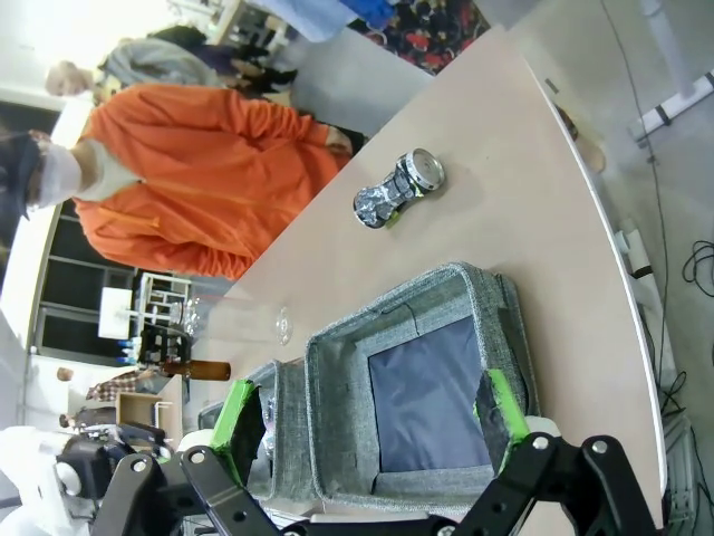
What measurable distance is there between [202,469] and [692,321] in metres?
1.182

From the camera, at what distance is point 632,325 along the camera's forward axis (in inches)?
11.14

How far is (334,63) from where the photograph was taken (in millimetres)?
2886

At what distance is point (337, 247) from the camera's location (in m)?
0.683

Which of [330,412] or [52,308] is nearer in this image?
[330,412]

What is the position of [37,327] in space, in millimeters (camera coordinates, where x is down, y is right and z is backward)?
(730, -4640, -4520)

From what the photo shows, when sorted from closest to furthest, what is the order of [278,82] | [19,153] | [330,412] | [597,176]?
[330,412] → [19,153] → [597,176] → [278,82]

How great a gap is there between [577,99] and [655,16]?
463mm

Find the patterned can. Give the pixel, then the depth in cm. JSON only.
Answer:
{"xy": [398, 188], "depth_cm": 50.4}

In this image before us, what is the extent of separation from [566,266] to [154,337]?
520.7 centimetres

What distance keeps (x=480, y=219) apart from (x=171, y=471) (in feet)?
1.354

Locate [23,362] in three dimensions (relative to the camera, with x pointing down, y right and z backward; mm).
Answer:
(1129, -4438, -3976)

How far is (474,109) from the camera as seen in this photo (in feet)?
1.525

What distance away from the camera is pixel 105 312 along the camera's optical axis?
457.9 cm

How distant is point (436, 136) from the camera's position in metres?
0.518

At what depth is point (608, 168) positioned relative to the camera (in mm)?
1073

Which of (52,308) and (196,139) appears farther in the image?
(52,308)

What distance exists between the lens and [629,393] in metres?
0.274
